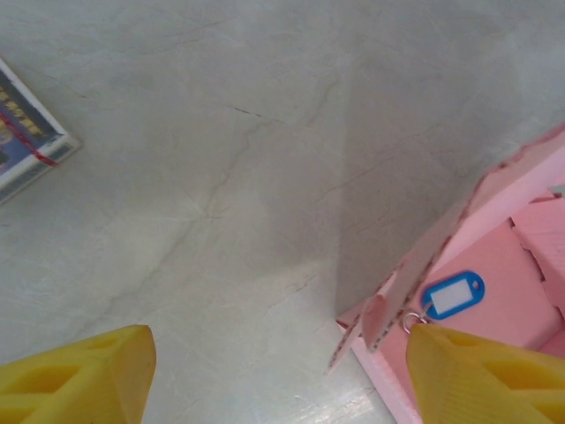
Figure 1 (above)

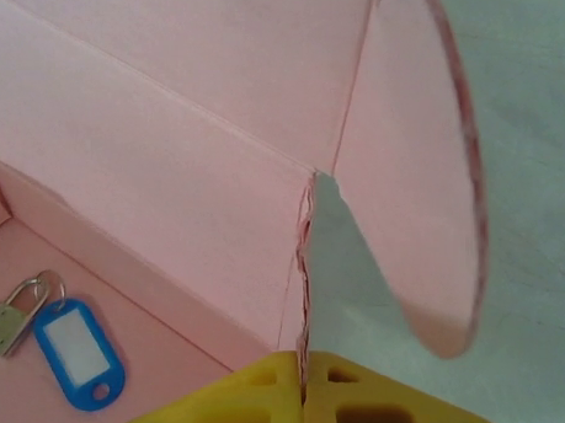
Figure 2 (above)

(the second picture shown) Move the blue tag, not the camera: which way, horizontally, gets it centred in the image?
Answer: right
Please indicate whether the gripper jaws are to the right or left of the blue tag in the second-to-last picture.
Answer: left
